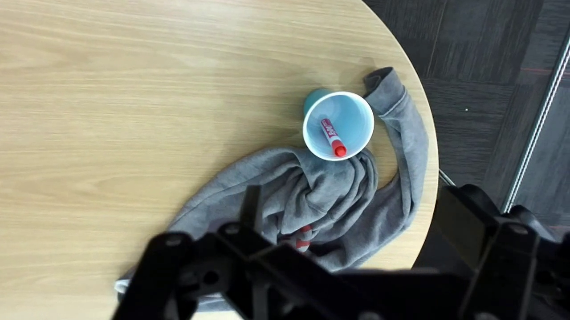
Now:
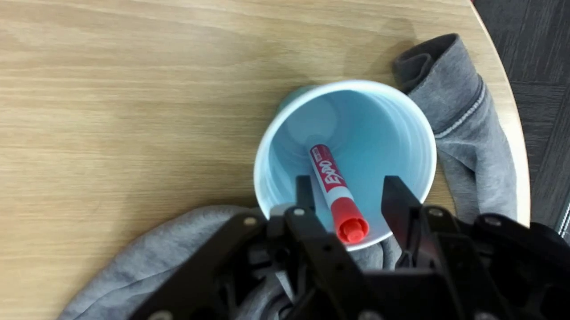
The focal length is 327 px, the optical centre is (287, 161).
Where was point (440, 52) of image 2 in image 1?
[384, 75]
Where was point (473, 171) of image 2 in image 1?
[400, 133]
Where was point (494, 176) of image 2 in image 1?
[408, 135]
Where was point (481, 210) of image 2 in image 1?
[404, 153]
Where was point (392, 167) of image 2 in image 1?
[359, 127]
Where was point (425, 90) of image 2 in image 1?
[376, 94]
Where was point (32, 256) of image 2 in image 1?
[171, 175]
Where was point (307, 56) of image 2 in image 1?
[321, 74]
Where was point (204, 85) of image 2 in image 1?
[269, 87]
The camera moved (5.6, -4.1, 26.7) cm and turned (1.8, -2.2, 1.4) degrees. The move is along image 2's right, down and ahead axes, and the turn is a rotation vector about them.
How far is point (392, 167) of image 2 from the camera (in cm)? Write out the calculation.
Same point in image 1: (359, 127)
Lens distortion: small
Corrected for the turn = (359, 127) rotated by (-1.8, 2.2, -1.4) degrees = (371, 135)
Disparity in y = 135 − 167 = -32 px
Pixels from centre = 135 − 161 = -26 px
Depth = (focal length × move down − pixels from centre × move ahead) ÷ disparity = (327 × (-4.1) − (-26) × 26.7) ÷ (-32) = (-1340.7 − (-694.2)) ÷ (-32) = -646.5 ÷ (-32) = 20.2 cm
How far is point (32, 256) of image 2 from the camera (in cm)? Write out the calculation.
Same point in image 1: (171, 175)
Lens distortion: small
Corrected for the turn = (171, 175) rotated by (-1.8, 2.2, -1.4) degrees = (185, 188)
Disparity in x = 185 − 32 = 153 px
Pixels from centre = 185 − 287 = -102 px
Depth = (focal length × move right − pixels from centre × move ahead) ÷ disparity = (327 × 5.6 − (-102) × 26.7) ÷ 153 = (1831.2 − (-2723.4)) ÷ 153 = 4554.6 ÷ 153 = 29.8 cm
